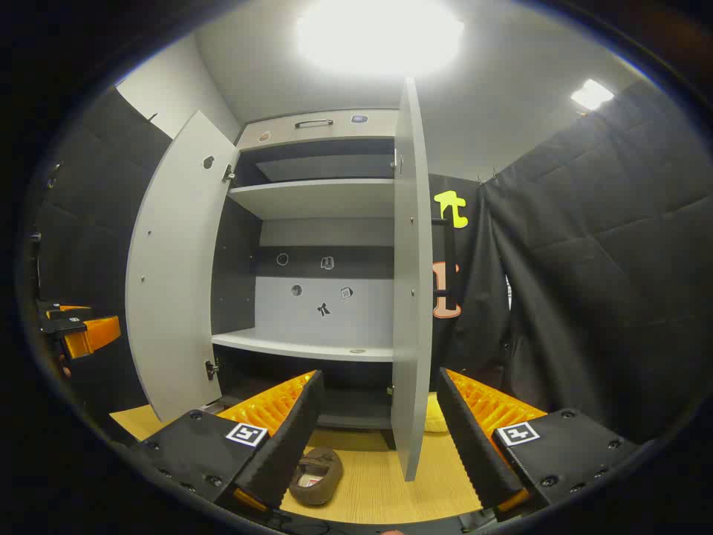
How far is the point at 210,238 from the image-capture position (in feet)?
1.715

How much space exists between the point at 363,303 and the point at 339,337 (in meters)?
0.153

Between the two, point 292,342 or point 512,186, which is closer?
point 292,342

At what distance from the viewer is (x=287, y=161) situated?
66.6 centimetres

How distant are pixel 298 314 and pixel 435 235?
838mm

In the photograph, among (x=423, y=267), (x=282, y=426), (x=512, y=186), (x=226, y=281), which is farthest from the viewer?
(x=512, y=186)

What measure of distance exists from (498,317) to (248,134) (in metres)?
1.395

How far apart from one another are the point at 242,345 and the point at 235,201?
0.462 m

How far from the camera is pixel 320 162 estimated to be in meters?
0.680

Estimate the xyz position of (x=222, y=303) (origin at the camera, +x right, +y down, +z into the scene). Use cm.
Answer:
(-38.2, 11.1, 58.9)

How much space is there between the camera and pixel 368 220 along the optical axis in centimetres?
80.7

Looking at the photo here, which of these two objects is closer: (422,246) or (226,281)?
(422,246)

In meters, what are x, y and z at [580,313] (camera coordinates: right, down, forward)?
(0.802, 0.188, 0.554)

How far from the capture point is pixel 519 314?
92.5 cm

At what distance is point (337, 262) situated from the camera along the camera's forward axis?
2.603ft

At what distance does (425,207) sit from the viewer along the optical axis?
0.804 ft

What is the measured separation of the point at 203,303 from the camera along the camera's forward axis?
1.624 ft
